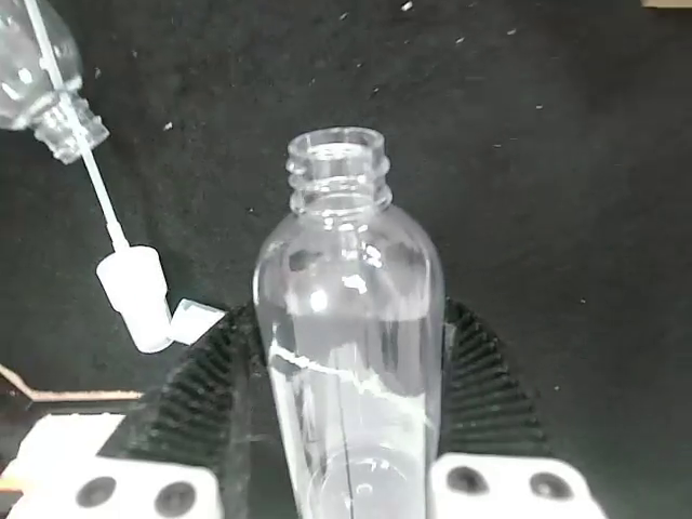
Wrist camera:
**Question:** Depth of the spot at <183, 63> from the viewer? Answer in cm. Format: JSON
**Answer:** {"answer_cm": 17.1}

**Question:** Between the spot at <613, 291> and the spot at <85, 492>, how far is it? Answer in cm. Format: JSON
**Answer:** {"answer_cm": 20.2}

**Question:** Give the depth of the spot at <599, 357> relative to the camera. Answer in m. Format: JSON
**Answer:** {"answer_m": 0.219}

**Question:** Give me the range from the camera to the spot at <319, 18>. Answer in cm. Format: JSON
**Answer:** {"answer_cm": 16.4}

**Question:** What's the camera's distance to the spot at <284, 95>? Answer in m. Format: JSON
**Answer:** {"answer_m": 0.175}

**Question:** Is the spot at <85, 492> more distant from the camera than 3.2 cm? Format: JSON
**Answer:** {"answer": true}

